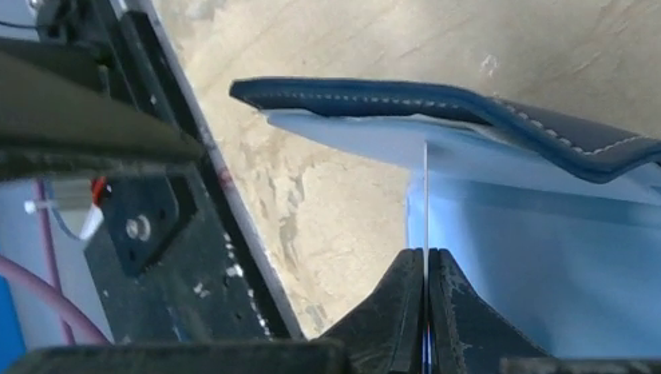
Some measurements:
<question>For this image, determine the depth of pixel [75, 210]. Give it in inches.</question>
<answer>Pixel [75, 210] sits about 15.8 in away.</answer>
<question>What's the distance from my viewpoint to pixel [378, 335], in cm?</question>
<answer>8.7 cm, roughly.</answer>
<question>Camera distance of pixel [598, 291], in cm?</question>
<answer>It's about 14.8 cm away.</answer>
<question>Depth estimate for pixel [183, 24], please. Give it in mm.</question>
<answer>About 314 mm from the camera.</answer>
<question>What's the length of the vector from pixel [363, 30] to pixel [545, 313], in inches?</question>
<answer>That's roughly 5.0 in.</answer>
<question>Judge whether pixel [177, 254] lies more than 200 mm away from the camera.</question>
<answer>Yes</answer>
